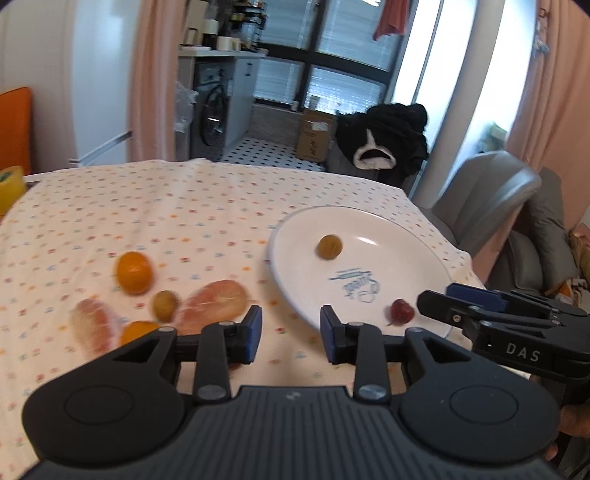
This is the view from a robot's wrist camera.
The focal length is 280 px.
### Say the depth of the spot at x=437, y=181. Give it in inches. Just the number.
45.2

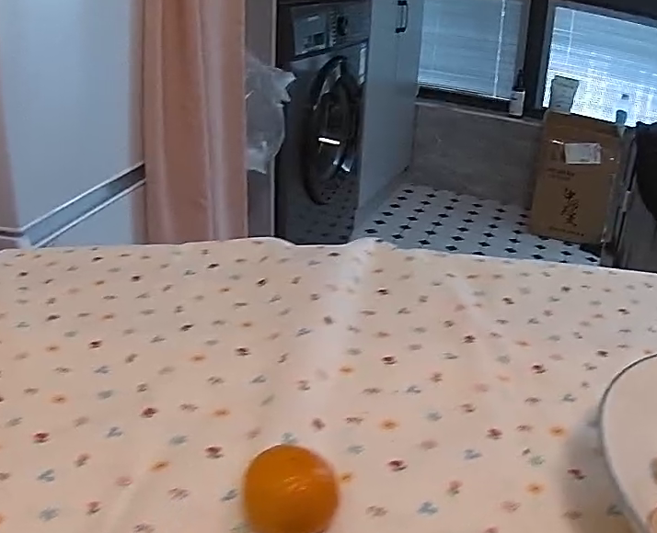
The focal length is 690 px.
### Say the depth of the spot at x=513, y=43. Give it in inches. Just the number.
104.0

